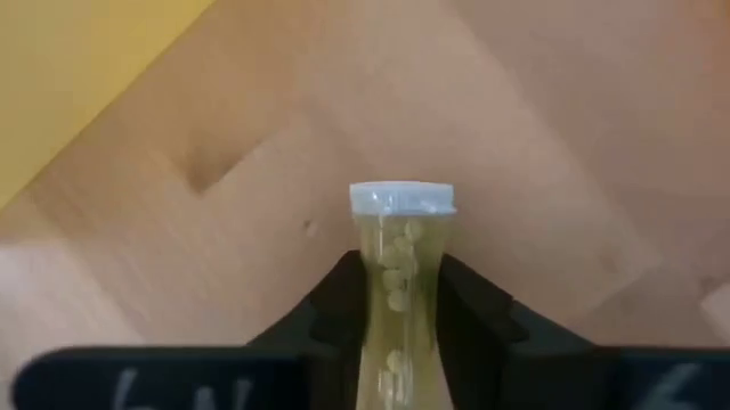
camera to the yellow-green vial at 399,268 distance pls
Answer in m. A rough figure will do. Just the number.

0.09

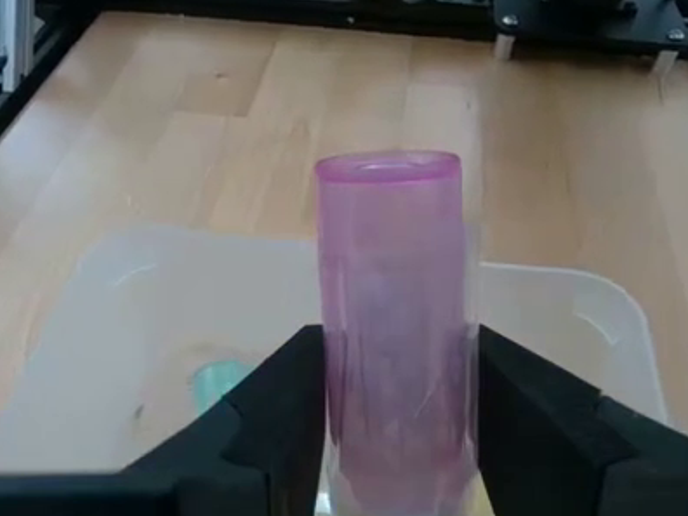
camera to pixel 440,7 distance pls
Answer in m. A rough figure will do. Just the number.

0.39

